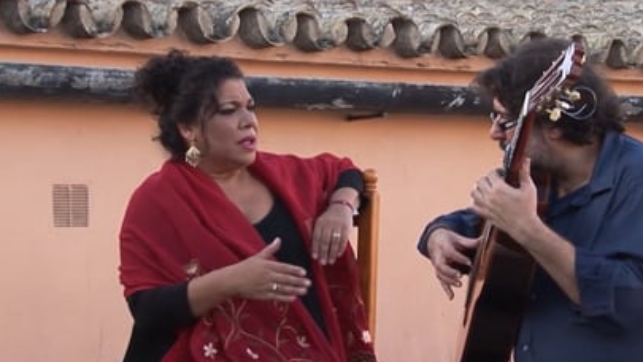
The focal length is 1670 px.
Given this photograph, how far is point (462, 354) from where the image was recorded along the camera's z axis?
4155mm

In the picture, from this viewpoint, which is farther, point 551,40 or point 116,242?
point 116,242

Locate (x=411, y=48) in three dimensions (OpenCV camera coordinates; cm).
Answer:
(40, -59, 741)

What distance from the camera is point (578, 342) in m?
3.85

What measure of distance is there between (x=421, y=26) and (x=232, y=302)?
3.68 m

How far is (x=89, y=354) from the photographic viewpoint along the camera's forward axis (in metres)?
6.53

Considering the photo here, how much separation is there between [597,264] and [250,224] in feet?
3.20

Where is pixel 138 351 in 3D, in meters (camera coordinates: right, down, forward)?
(-0.46, 0.43, 4.18)

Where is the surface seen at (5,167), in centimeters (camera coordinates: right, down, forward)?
(-119, -5, 633)

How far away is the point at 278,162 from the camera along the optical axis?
4379 millimetres

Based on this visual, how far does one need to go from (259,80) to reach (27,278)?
1.26m

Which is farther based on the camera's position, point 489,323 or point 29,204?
point 29,204

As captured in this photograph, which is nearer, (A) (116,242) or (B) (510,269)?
(B) (510,269)

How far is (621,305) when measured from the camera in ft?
12.0

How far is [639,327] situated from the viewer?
149 inches

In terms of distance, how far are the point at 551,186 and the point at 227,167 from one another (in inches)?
33.2

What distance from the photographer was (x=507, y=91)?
3936 mm

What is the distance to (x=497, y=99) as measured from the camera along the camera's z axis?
3966 mm

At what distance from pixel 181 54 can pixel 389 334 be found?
3.40 metres

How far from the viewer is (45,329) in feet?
21.0

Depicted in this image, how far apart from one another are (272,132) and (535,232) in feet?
11.4
